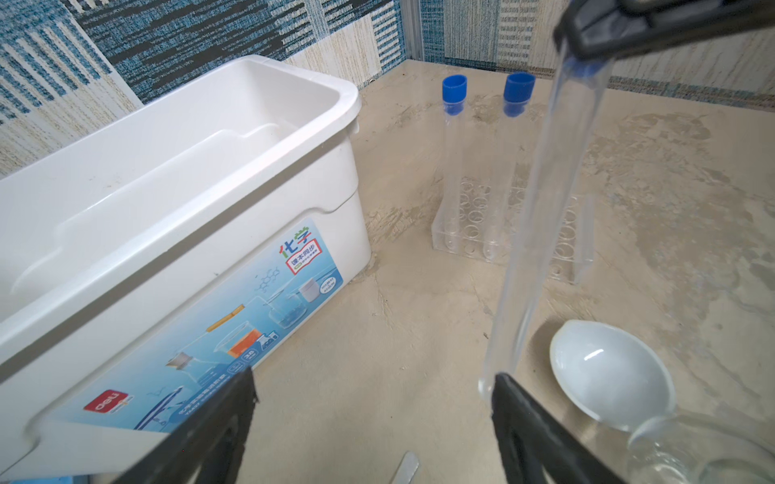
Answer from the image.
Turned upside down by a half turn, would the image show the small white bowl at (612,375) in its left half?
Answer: yes
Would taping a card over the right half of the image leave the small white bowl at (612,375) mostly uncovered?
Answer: no
